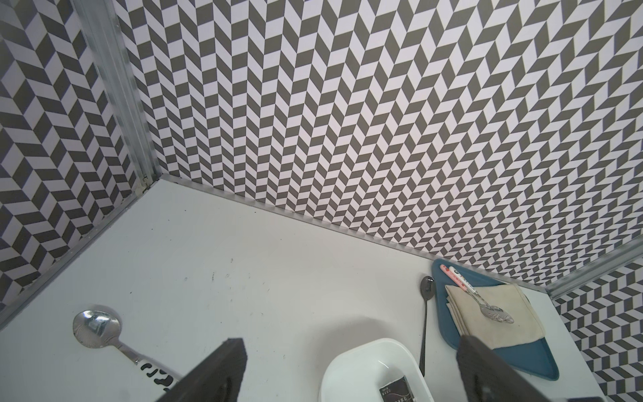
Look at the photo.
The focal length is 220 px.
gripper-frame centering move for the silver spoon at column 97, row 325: 0.336 m left and 0.186 m down.
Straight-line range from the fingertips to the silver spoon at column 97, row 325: 0.412 m.
